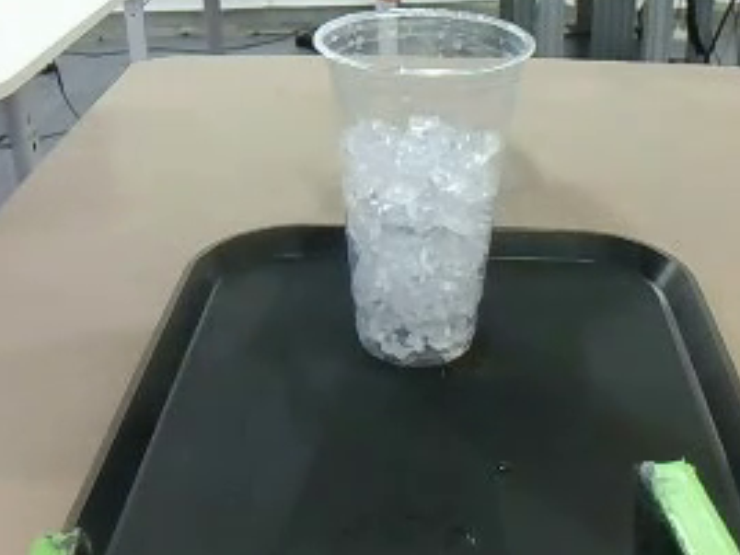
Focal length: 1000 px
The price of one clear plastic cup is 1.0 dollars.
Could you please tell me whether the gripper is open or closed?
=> It is open
Give me the depth of the spot at <283, 67>. No need to be exact.
=> roughly 856 millimeters
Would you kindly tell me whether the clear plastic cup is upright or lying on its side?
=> The clear plastic cup is upright.
what's the real distance the spot at <407, 175> to the cup at pixel <423, 191>
No need to be exact.
=> roughly 10 millimeters
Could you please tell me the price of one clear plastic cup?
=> 1.0 dollars
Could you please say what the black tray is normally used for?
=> It is normally used for carrying food and drinks.
